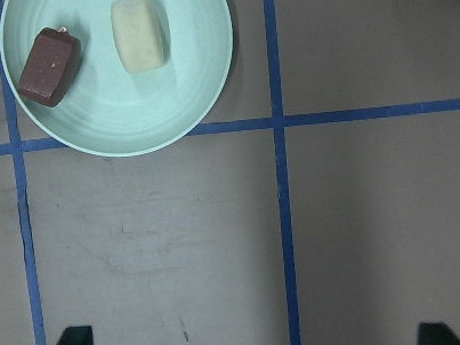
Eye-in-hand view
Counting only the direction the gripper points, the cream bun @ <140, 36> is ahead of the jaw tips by 11.3 in.
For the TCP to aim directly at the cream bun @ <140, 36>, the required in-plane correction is 2.8 in left and 4.7 in up.
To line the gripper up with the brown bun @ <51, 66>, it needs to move 5.7 in left.
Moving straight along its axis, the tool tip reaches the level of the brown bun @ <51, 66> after 11.2 in.
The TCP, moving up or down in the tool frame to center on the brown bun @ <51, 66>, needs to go 3.7 in up.
